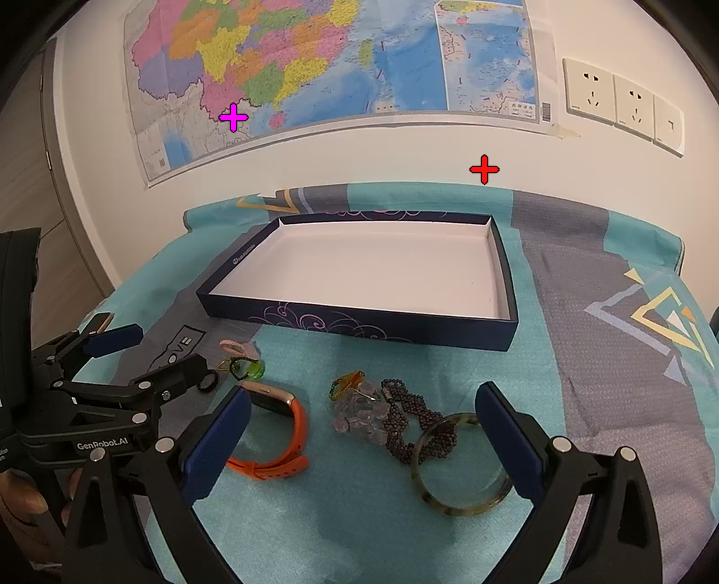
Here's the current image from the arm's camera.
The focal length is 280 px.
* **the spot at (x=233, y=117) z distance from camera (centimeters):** 38
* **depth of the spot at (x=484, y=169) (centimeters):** 33
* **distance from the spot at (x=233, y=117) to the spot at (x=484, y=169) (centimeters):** 45
